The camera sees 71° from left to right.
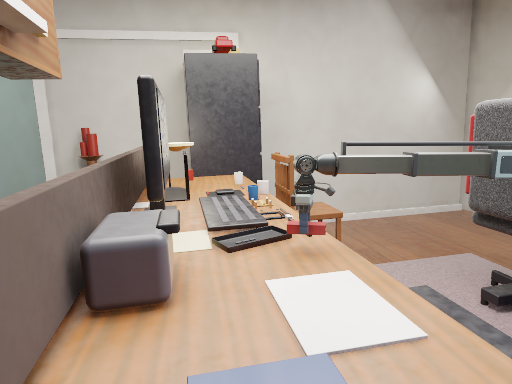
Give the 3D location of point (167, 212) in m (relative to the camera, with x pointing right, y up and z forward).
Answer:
(-0.254, -0.059, 1.021)

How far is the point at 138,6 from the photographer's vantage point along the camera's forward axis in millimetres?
3603

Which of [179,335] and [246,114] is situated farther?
[246,114]

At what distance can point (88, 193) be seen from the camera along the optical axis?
105.1cm

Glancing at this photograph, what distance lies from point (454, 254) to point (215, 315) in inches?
118.37

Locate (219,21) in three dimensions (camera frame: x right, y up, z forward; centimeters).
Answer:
(-38.8, 181.2, 378.5)

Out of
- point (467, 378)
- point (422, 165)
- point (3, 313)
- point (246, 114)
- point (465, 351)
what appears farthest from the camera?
point (246, 114)

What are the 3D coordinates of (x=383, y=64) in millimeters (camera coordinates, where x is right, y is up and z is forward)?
(1519, 1519, 4243)

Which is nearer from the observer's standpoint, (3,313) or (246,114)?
(3,313)

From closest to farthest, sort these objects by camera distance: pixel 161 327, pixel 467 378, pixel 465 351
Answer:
pixel 467 378, pixel 465 351, pixel 161 327

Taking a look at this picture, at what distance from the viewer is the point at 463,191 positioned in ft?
15.622

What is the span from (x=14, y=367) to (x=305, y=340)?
1.614 feet

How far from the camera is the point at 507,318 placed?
209.7 cm

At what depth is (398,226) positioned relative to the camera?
13.424 feet

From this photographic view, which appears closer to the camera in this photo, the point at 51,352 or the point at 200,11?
the point at 51,352

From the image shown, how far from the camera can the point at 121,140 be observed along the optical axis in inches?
148.69

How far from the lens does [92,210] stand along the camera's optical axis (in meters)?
1.083

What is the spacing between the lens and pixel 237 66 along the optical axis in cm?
328.9

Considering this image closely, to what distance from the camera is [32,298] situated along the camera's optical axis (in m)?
0.632

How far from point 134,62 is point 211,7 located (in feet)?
3.260

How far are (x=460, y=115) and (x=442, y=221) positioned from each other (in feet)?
4.700

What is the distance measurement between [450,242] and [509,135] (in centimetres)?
180.7

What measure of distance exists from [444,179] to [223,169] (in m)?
3.058
